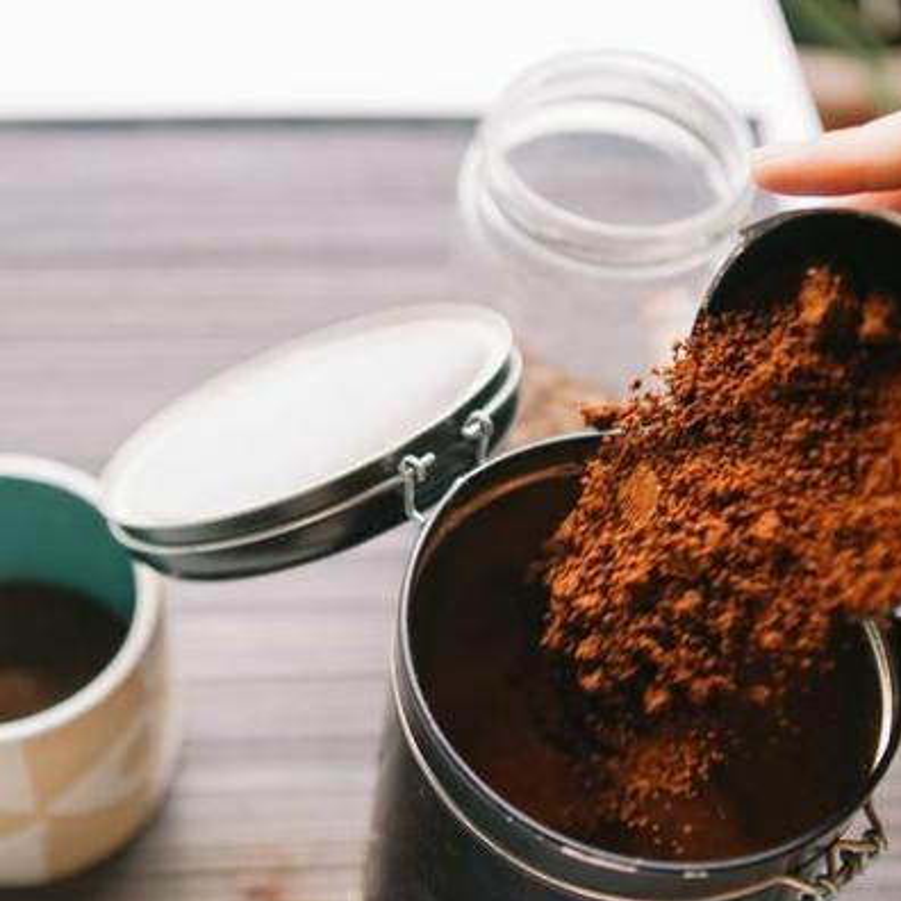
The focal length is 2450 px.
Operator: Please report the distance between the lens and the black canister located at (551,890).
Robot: 21.0 inches
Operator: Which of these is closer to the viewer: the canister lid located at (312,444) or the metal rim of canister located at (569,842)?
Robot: the metal rim of canister
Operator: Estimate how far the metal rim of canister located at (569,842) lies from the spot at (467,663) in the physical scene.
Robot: 4.4 inches
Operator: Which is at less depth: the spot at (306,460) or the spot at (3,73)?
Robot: the spot at (306,460)
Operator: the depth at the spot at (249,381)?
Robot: 25.2 inches
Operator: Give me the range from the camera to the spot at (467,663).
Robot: 24.3 inches
